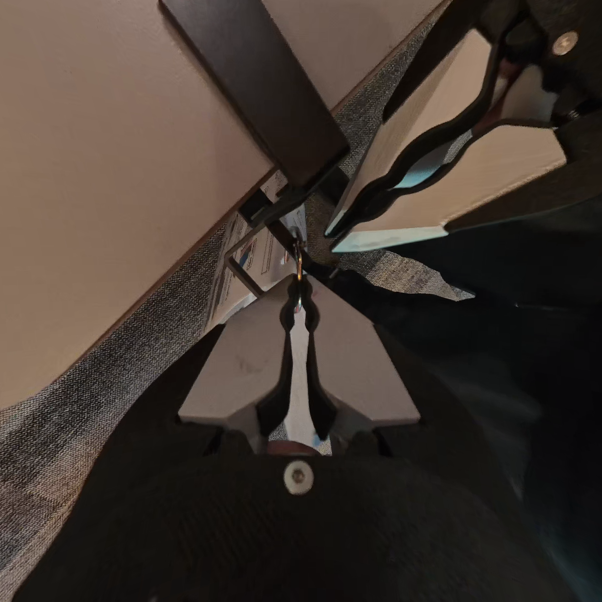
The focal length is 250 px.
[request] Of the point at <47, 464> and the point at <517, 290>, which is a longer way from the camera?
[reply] the point at <47, 464>
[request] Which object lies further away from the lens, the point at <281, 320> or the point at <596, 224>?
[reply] the point at <596, 224>
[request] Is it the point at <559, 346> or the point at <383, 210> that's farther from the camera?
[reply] the point at <559, 346>
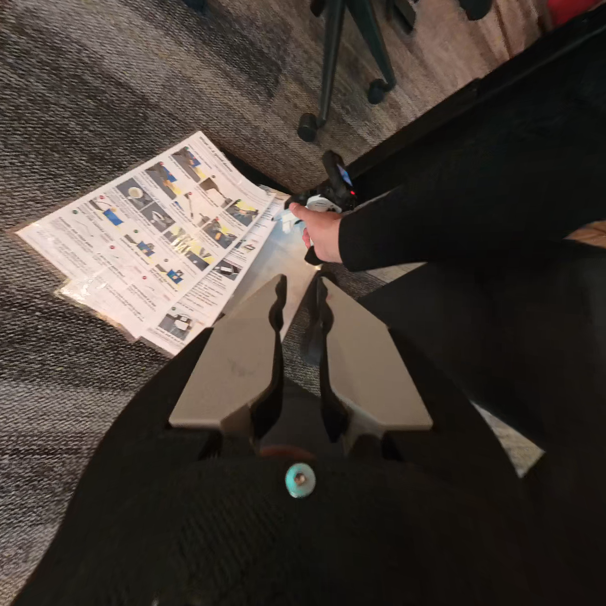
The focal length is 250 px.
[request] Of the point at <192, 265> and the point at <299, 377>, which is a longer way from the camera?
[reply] the point at <299, 377>
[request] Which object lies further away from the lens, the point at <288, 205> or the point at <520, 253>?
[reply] the point at <288, 205>
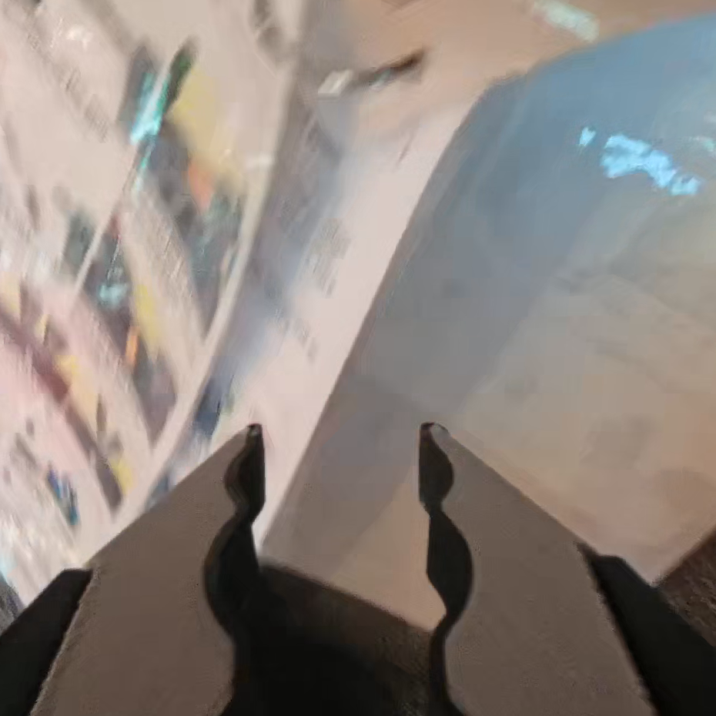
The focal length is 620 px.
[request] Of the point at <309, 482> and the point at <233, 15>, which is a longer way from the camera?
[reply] the point at <309, 482>
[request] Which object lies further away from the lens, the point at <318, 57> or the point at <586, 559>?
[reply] the point at <318, 57>
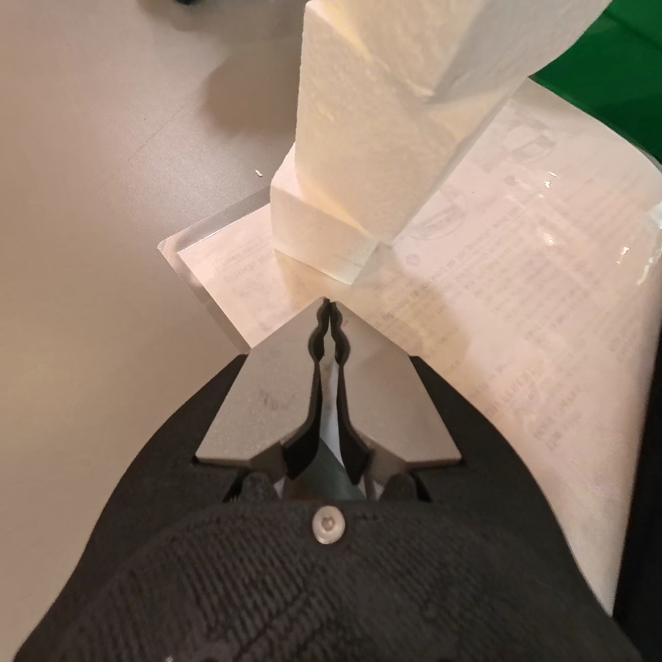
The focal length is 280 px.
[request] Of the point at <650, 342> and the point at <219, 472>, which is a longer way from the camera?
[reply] the point at <650, 342>
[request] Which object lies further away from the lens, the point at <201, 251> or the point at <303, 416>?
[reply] the point at <201, 251>
